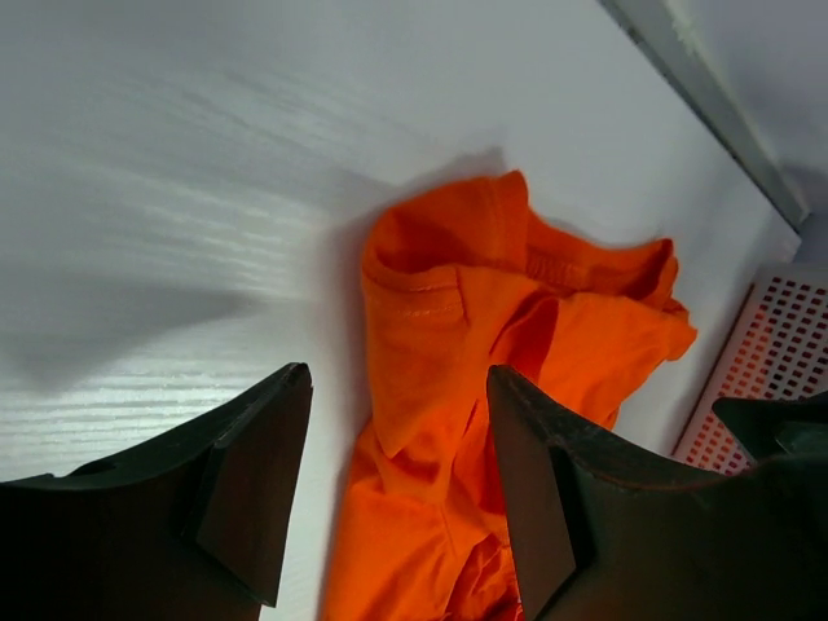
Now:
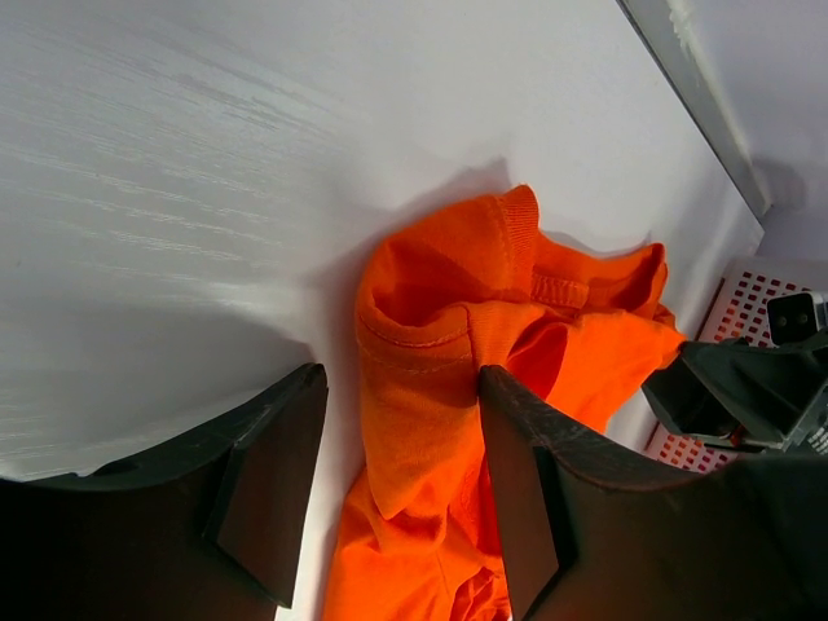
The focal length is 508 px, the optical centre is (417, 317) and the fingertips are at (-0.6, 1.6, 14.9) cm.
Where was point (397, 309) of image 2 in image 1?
[397, 267]
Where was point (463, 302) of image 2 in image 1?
[457, 264]
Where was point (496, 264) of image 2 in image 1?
[488, 236]
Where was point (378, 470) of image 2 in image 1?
[381, 408]
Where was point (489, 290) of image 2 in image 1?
[482, 258]
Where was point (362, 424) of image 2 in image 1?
[369, 369]
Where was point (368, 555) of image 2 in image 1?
[374, 498]
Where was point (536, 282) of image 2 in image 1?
[535, 262]
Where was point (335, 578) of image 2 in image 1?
[346, 515]
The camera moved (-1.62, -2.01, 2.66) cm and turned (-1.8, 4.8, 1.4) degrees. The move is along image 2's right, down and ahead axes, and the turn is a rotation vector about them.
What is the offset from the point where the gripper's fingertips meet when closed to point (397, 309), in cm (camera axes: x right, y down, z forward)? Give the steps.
In image 1: (397, 267)
Lens distortion: small
With the camera's turn undone = (397, 267) rotated by (1.8, -4.8, -1.4) degrees = (353, 251)
Shift in y = 251 - 309 = -58 px
Pixels from centre = 251 - 317 = -66 px
Depth = (focal length * move down - pixels from centre * move ahead) / shift = (508 * (-2.01) - (-66) * 2.66) / (-58) = (-1021.08 - (-175.56)) / (-58) = -845.52 / (-58) = 14.6 cm
Right of the camera = (x - centre x) * depth / focal length = (397 - 417) * 14.6 / 508 = -0.6 cm
Down from the camera = (y - centre y) * depth / focal length = (309 - 317) * 14.6 / 508 = -0.2 cm
From the fingertips = (right, down, depth) - fingertips = (-0.6, -0.2, 14.6) - (-0.6, 1.6, 14.9) = (0.0, -1.8, -0.3) cm
Between the fingers? maybe
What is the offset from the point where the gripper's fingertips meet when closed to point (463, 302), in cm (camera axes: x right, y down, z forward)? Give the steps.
In image 1: (457, 264)
Lens distortion: small
With the camera's turn undone = (457, 264) rotated by (1.8, -4.8, -1.4) degrees = (413, 248)
Shift in y = 248 - 302 = -54 px
Pixels from centre = 248 - 317 = -69 px
Depth = (focal length * move down - pixels from centre * move ahead) / shift = (508 * (-2.01) - (-69) * 2.66) / (-54) = (-1021.08 - (-183.54)) / (-54) = -837.54 / (-54) = 15.5 cm
Right of the camera = (x - centre x) * depth / focal length = (463 - 417) * 15.5 / 508 = 1.4 cm
Down from the camera = (y - centre y) * depth / focal length = (302 - 317) * 15.5 / 508 = -0.5 cm
From the fingertips = (right, down, depth) - fingertips = (1.4, -0.5, 15.5) - (-0.6, 1.6, 14.9) = (2.0, -2.1, 0.6) cm
Between the fingers? no
